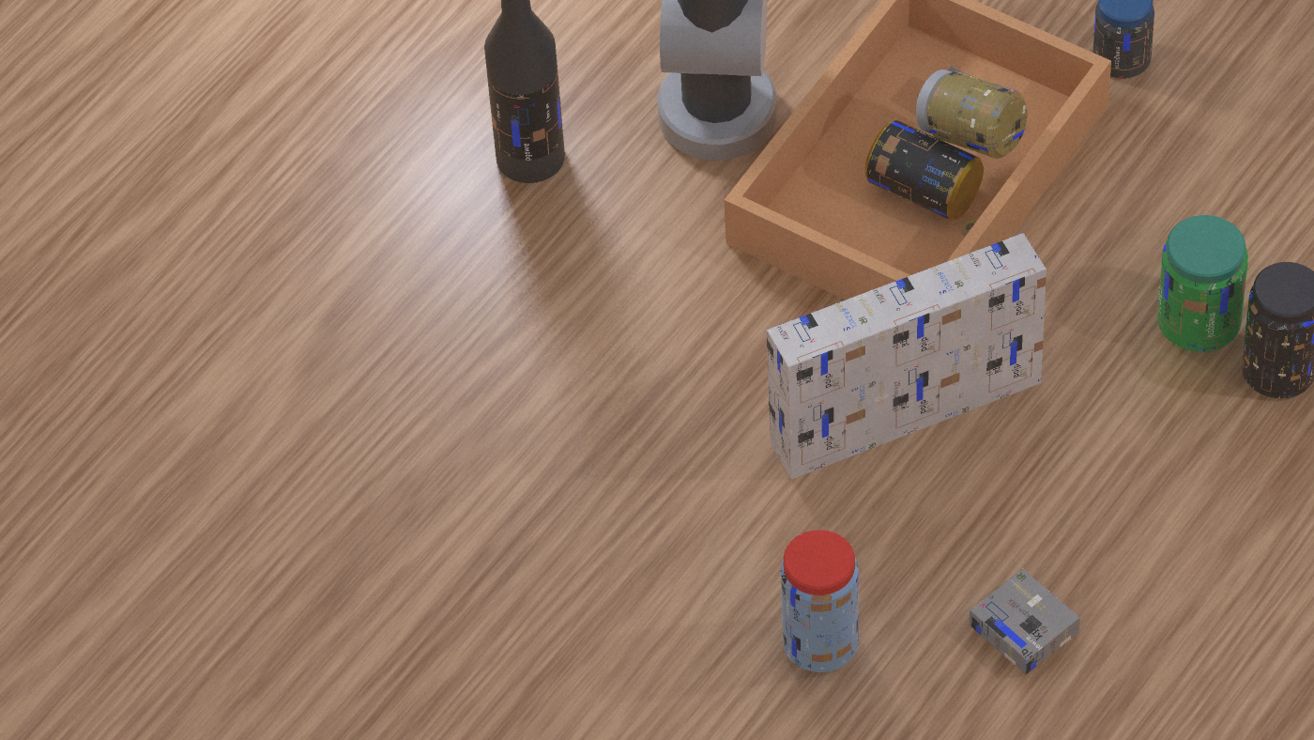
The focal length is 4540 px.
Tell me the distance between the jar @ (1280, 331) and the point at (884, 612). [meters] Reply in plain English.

A straight line from the jar @ (1280, 331) to the point at (884, 612) would be 0.50 m long.

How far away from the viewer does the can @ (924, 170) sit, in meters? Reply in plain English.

From the look of it, the can @ (924, 170) is 4.87 m from the camera.

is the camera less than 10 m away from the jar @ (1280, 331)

Yep

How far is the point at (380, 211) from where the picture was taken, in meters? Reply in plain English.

Seen from the camera, the point at (380, 211) lies at a depth of 4.96 m.

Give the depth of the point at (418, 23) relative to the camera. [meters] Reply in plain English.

Looking through the camera, the point at (418, 23) is about 5.12 m away.

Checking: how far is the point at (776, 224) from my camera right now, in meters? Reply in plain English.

The distance between the camera and the point at (776, 224) comes out to 4.83 m.

